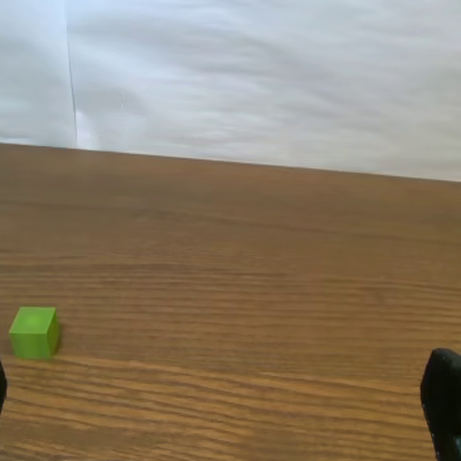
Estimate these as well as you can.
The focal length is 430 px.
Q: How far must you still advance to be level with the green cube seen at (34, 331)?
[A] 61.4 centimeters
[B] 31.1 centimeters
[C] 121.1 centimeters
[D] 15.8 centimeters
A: D
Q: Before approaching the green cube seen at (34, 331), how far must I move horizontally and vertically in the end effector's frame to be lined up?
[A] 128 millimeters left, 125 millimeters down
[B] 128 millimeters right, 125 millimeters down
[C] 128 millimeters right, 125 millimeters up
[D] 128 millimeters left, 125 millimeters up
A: A
